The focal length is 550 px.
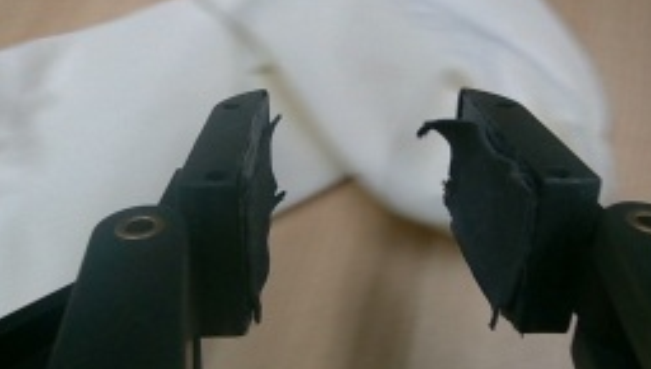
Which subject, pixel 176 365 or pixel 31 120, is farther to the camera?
pixel 31 120

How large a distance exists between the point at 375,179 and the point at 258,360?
2.08 inches

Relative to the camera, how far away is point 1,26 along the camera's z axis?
17.7 cm

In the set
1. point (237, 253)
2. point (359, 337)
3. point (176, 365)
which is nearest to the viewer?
point (176, 365)

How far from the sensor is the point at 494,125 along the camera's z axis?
0.09m

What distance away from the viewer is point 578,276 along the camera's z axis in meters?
0.08

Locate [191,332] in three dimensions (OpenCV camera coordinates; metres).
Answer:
(-0.016, 0.017, 0.066)

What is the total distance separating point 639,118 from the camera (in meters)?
0.15

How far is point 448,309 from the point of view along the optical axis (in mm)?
135

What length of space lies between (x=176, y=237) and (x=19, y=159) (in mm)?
112

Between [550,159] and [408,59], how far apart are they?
78mm

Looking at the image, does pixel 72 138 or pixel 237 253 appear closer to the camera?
pixel 237 253

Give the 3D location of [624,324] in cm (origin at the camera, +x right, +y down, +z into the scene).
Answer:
(3.4, 1.6, 6.4)

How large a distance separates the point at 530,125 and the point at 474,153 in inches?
0.40

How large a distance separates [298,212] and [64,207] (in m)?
0.06

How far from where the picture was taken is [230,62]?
168 mm

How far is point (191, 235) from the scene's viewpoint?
7.7 centimetres

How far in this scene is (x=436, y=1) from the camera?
0.17 meters

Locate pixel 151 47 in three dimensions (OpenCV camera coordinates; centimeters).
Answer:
(-5.5, -4.3, 17.1)

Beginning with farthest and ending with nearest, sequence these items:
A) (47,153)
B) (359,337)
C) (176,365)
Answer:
(47,153) > (359,337) > (176,365)

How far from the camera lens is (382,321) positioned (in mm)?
135

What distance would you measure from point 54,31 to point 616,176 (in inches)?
6.89

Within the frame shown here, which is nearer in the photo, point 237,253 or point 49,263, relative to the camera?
point 237,253
